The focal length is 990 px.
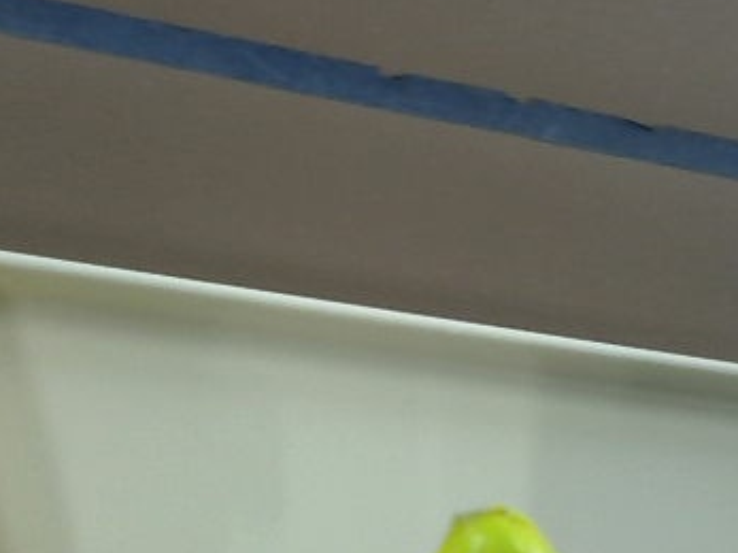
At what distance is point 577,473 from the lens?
227 mm

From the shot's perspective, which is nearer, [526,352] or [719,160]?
[526,352]

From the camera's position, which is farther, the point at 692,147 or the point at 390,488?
the point at 692,147

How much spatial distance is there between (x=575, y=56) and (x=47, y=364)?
0.14 m

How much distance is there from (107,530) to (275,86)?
4.07 inches

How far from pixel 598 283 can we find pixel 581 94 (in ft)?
0.15

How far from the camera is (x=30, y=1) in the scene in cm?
21.9

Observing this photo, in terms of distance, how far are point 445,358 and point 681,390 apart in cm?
5.8

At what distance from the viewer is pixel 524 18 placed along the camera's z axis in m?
0.24

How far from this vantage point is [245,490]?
215 mm

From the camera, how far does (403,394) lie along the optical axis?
222 millimetres

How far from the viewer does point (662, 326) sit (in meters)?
0.24

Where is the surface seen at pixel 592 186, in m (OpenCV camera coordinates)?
(0.054, -0.022, 0.236)

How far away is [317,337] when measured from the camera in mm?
218

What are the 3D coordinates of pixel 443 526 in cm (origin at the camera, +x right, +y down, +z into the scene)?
(1.7, 5.6, 22.1)

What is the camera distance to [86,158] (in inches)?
8.56

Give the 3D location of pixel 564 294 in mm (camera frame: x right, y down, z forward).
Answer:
(46, 4, 233)

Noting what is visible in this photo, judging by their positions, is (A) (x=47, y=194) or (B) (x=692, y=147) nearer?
(A) (x=47, y=194)

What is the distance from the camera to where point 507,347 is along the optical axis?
0.719ft

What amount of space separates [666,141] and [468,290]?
0.06m

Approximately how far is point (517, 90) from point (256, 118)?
0.06 meters
